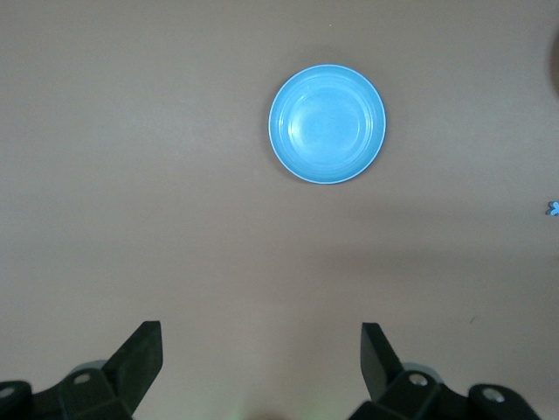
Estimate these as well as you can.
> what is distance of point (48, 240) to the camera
roughly 65.5 cm
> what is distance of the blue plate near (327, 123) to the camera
roughly 59.8 cm
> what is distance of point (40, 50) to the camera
roughly 60.2 cm
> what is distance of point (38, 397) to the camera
roughly 10.3 cm
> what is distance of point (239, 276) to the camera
roughly 65.1 cm
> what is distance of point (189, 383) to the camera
roughly 69.1 cm
